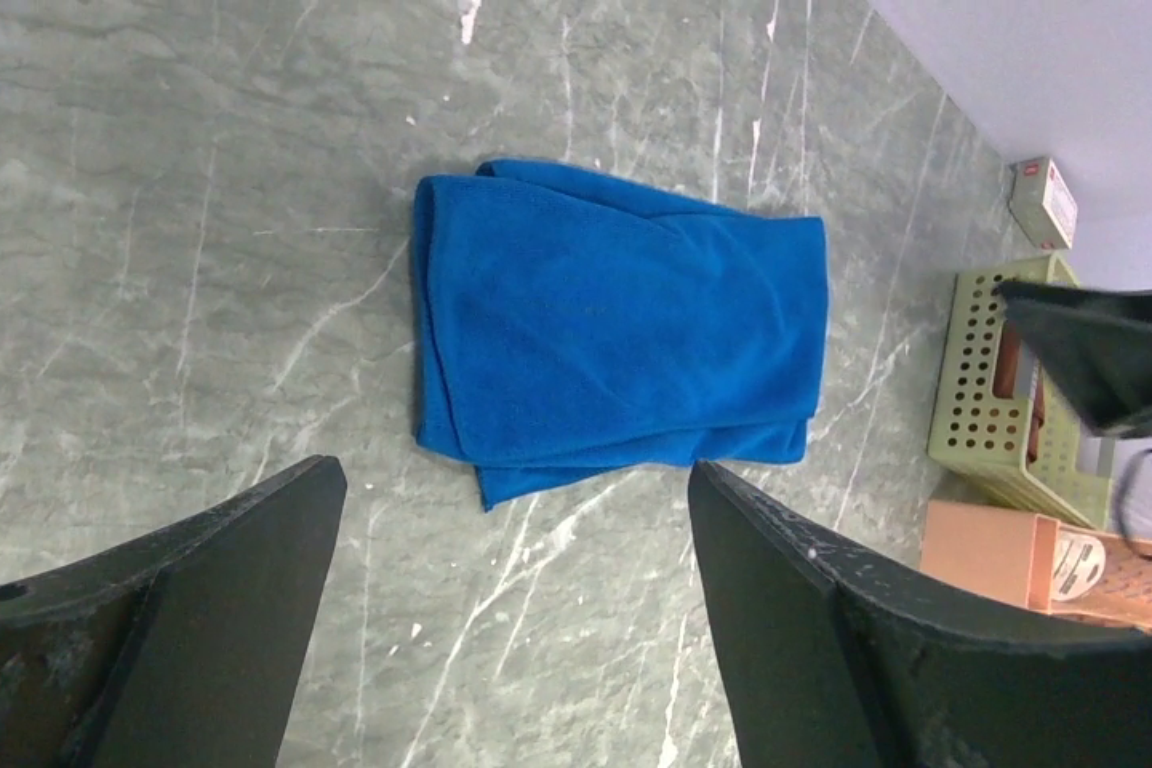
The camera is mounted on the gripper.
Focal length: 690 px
Operator: Determine the physical width of the blue towel at pixel (624, 303).
A) 24 cm
B) 15 cm
Robot: B) 15 cm
Operator: For my depth test, please say which of the blue towel at pixel (624, 303) and the pale green basket at pixel (983, 424) is the farther object.
A) the pale green basket
B) the blue towel
Robot: A) the pale green basket
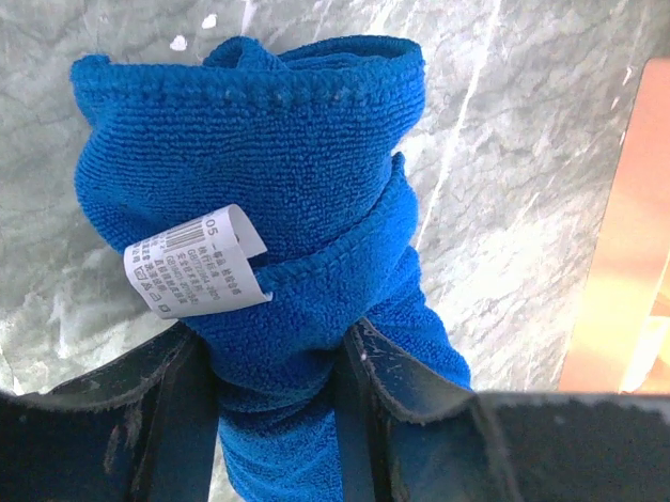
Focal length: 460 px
Operator: Determine the physical width of the white label at pixel (188, 271).
A) 1 cm
B) 3 cm
Robot: B) 3 cm
